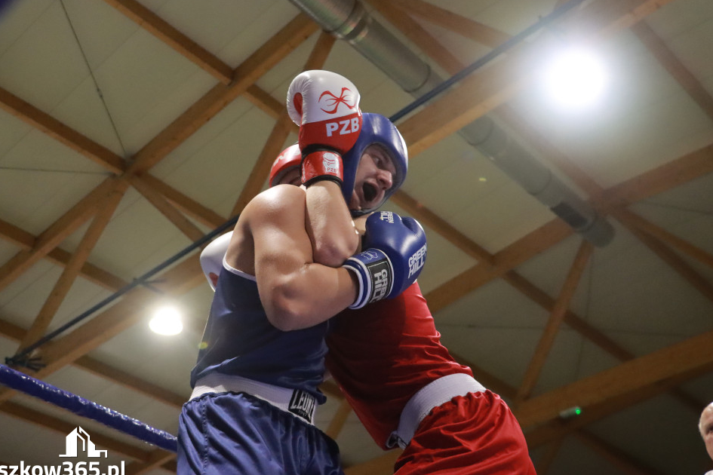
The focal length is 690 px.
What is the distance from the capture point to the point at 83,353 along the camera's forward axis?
20.8ft

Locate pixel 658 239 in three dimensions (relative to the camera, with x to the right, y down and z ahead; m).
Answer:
(2.88, 0.02, 6.64)

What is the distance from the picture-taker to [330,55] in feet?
17.5

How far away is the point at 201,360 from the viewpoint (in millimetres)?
1540

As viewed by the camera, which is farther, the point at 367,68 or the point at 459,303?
the point at 459,303

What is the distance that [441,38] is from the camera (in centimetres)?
521

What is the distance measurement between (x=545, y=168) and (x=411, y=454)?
14.4 feet

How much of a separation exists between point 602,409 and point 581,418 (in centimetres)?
31

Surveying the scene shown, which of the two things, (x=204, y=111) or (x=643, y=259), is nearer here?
(x=204, y=111)

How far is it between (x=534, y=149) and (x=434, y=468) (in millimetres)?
4845

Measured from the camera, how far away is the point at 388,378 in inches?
65.7

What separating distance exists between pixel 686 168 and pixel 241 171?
383 centimetres

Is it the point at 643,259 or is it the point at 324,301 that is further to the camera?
the point at 643,259

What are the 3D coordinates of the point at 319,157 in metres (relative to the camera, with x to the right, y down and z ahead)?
(-0.09, -0.19, 1.59)

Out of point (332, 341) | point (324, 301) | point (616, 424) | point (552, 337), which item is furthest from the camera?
point (616, 424)

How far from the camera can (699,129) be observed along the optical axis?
5.74 meters

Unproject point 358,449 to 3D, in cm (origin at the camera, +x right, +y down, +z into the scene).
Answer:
(2, 288, 938)

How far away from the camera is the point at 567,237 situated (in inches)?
262

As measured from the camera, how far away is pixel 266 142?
206 inches

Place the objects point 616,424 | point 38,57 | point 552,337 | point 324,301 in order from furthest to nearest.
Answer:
point 616,424 > point 552,337 > point 38,57 > point 324,301

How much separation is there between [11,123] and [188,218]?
180cm

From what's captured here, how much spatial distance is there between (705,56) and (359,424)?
19.1ft

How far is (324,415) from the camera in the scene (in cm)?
881
